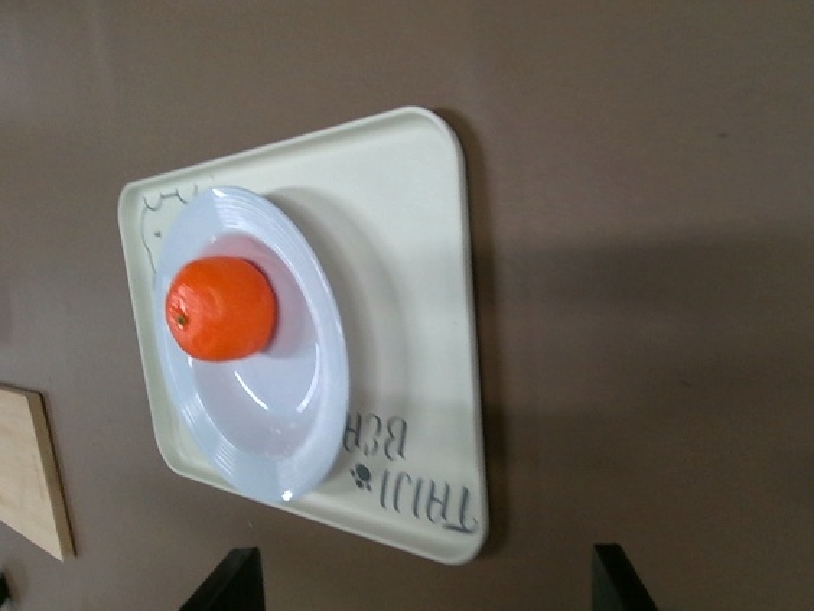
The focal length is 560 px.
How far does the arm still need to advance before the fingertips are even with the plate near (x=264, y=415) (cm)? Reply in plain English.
27.5 centimetres ahead.
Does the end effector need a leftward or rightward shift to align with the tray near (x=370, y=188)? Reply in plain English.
Hmm, left.
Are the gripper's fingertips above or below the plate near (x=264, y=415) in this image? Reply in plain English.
In the image, the gripper's fingertips are below the plate near (x=264, y=415).
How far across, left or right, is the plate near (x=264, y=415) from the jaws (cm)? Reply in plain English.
14.4 centimetres to the left, roughly.
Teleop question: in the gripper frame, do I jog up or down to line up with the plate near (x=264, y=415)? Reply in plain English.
Move down.
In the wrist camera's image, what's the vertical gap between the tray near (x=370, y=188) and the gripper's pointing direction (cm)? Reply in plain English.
It's 13.5 centimetres up.
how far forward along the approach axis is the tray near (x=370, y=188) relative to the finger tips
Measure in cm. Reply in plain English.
Still 18.7 centimetres.
